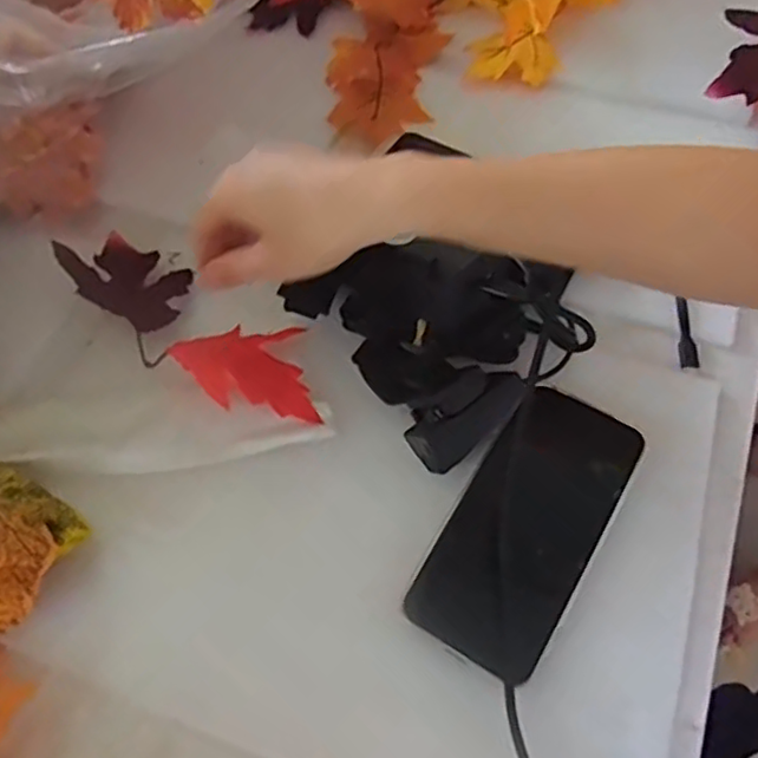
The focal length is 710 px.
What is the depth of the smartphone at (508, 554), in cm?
38.3
